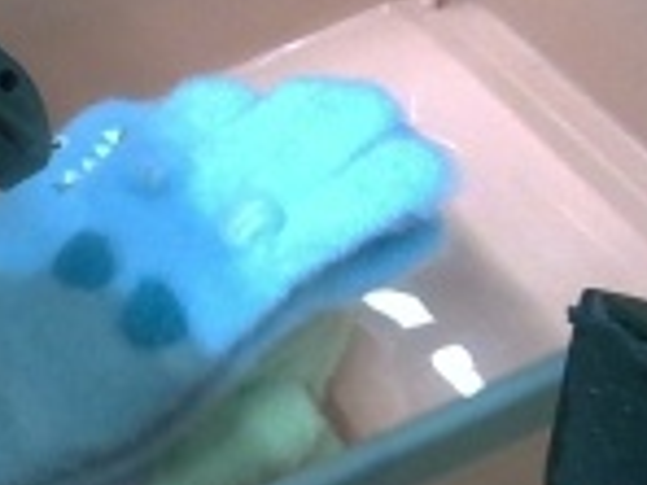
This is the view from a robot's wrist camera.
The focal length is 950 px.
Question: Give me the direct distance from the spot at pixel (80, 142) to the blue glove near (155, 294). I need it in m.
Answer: 0.053 meters

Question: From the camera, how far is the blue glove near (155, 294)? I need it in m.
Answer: 0.178 meters

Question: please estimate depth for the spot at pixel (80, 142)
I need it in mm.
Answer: 213 millimeters

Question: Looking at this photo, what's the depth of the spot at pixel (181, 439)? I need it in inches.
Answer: 7.5 inches

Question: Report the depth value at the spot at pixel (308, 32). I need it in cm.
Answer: 32.7 centimeters

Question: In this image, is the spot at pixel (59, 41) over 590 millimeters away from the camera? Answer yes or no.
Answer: No

